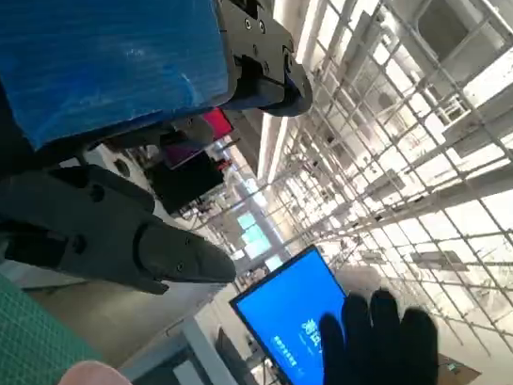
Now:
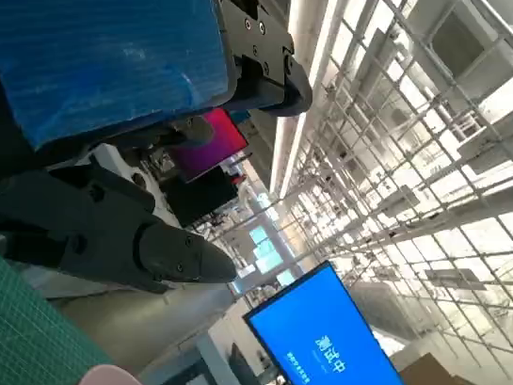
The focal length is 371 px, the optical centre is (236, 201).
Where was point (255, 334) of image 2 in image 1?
[242, 319]
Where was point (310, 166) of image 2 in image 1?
[297, 151]
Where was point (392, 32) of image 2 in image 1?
[379, 15]
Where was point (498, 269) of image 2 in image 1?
[480, 251]
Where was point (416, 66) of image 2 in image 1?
[402, 49]
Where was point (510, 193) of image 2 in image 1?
[493, 176]
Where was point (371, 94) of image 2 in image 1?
[357, 78]
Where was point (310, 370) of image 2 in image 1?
[296, 353]
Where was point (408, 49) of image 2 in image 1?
[395, 32]
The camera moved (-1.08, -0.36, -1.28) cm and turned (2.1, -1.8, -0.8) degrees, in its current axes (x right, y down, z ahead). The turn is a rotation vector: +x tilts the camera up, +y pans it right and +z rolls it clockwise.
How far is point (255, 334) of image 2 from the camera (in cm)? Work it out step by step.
Same point in image 1: (242, 319)
Lens distortion: small
Corrected for the turn = (242, 319) rotated by (-2.1, 1.8, 0.8) degrees = (252, 334)
Parallax in x = 252 - 255 = -3 px, too small to triangulate
Depth by eye ≈ 107.0 cm
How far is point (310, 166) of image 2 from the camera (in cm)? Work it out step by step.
Same point in image 1: (297, 151)
Lens distortion: small
Corrected for the turn = (297, 151) rotated by (-2.1, 1.8, 0.8) degrees = (309, 165)
Parallax in x = 309 - 310 = -1 px, too small to triangulate
Depth by eye ≈ 602.3 cm
